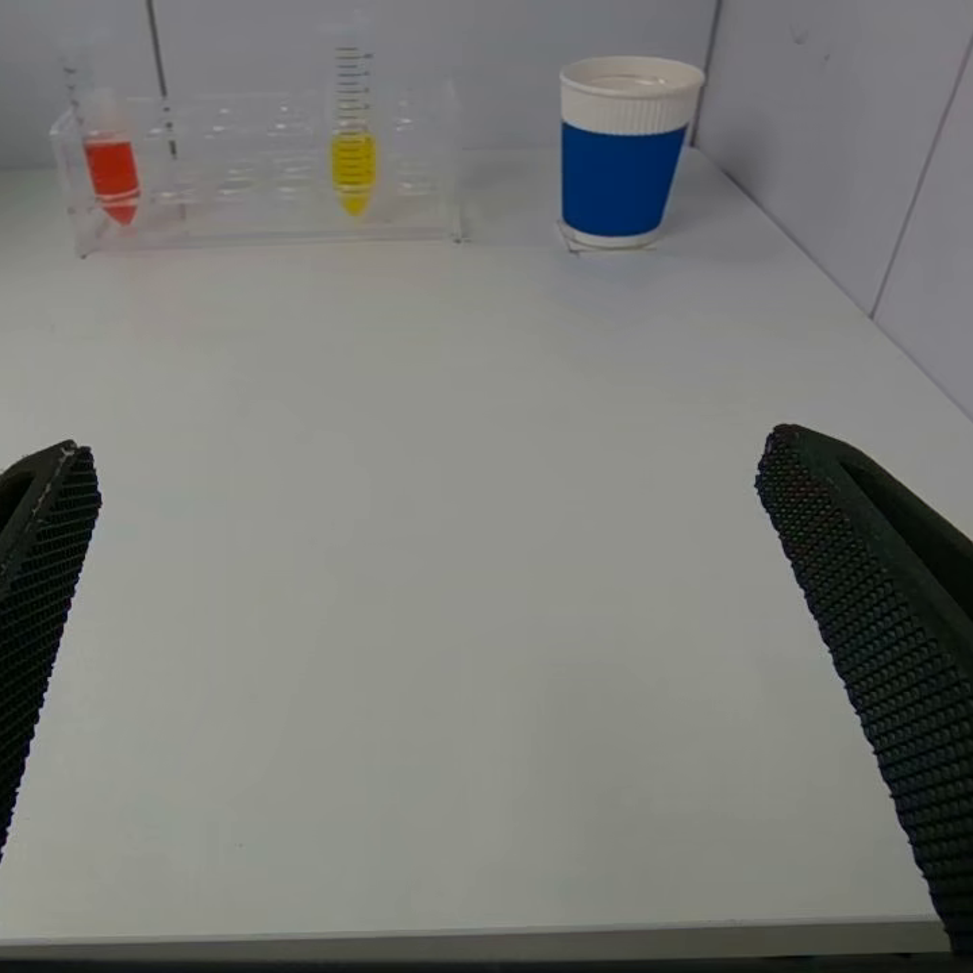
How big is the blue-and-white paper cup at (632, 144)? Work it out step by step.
True span ≈ 10.7 cm
Edges: (632, 57), (632, 246)
Apparent span = 246 − 57 = 189 px
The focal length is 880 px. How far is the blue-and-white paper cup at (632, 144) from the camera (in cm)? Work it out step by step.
Distance from the camera = focal length × true span / apparent span = 880 × 10.7 / 189 = 49.8 cm
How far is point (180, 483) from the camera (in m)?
0.353
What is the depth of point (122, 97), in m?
0.641
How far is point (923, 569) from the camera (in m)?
0.093
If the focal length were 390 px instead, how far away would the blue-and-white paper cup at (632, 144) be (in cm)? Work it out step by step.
Distance from the camera = focal length × true span / apparent span = 390 × 10.7 / 189 = 22.1 cm
